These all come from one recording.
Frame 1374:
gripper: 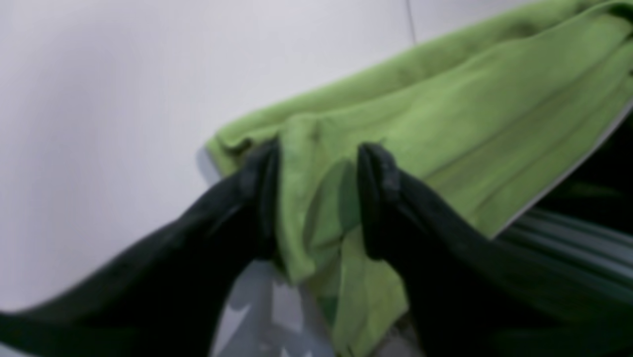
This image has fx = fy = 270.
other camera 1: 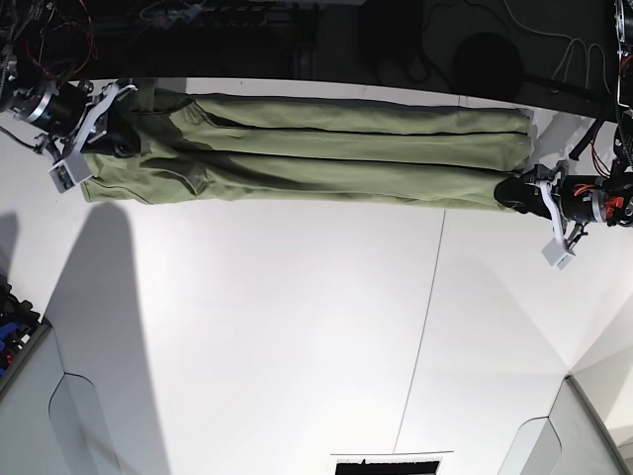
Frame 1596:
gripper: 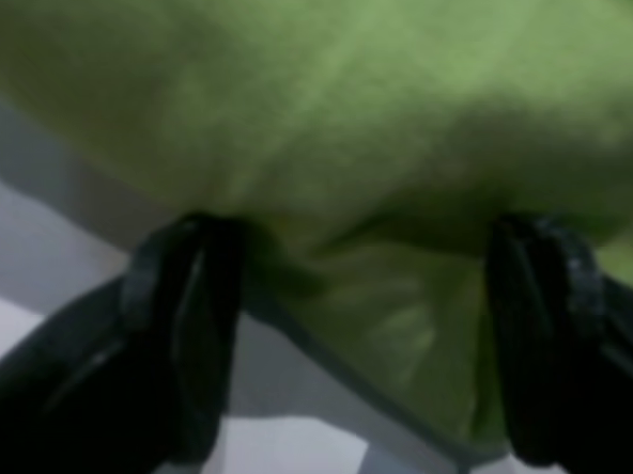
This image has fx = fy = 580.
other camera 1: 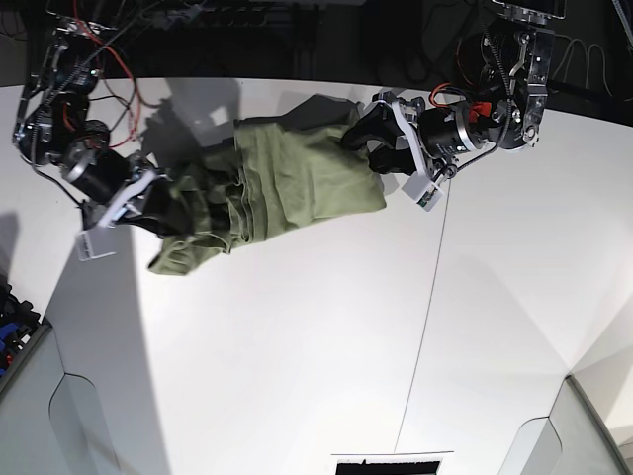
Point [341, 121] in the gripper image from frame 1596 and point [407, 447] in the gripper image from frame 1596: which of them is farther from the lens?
That would be point [407, 447] in the gripper image from frame 1596.
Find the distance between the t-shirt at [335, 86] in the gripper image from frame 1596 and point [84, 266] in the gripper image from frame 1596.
About 5.4 centimetres, straight-line.
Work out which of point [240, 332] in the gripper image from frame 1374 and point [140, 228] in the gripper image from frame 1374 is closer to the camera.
It looks like point [140, 228] in the gripper image from frame 1374 is nearer.
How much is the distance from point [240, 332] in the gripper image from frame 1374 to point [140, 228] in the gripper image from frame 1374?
I'd say 7.1 centimetres.
